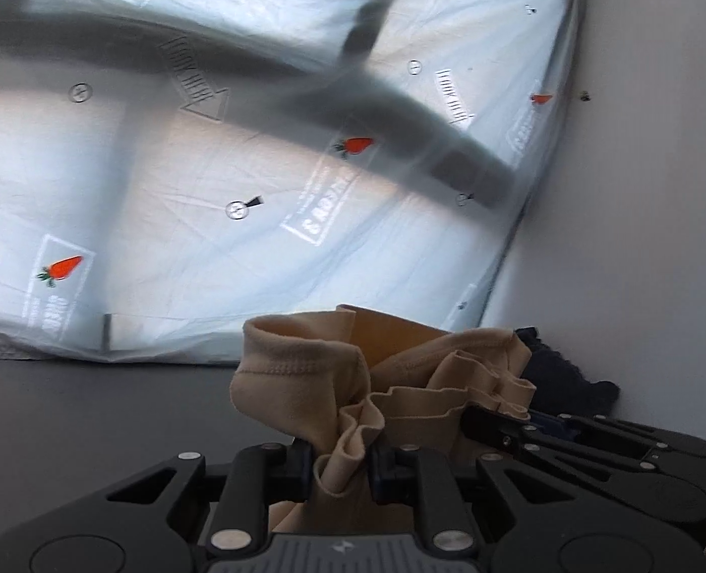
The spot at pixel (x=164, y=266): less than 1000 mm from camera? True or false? True
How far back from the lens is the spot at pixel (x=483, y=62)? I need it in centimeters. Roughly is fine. 68 cm
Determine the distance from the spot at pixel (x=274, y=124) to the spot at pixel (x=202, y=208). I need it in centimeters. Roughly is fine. 16 cm
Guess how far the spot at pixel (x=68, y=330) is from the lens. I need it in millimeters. 464 mm
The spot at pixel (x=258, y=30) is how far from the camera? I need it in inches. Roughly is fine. 18 in
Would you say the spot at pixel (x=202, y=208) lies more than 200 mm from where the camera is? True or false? True
